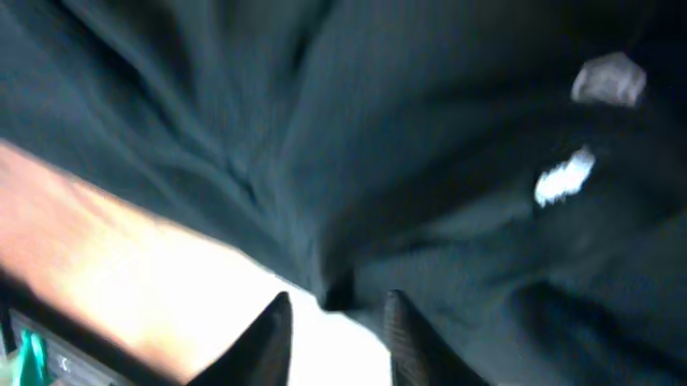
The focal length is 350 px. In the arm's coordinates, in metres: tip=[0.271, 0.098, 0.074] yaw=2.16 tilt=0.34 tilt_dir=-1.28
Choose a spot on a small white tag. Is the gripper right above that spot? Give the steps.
Small white tag: pixel (564, 176)
Where the gripper would land: (395, 212)
Gap right in the image: about 0.067 m
Gap up in the image: about 0.026 m
Image right, in the arm's axes = (cos(yaw), sin(yaw)) = (cos(2.16), sin(2.16)) = (-0.556, 0.831)
Image up, in the arm's axes = (-sin(yaw), cos(yaw)) = (-0.831, -0.556)
Move = gap right * image right + gap up * image up = 0.067 * (-0.556, 0.831) + 0.026 * (-0.831, -0.556) = (-0.059, 0.041) m
Target = tip + move = (0.271, 0.098) + (-0.059, 0.041) = (0.212, 0.139) m
Length of the move = sqrt((-0.059)^2 + 0.041^2) = 0.072 m
Lined up (within 0.02 m)? 0.072 >= 0.02, so no
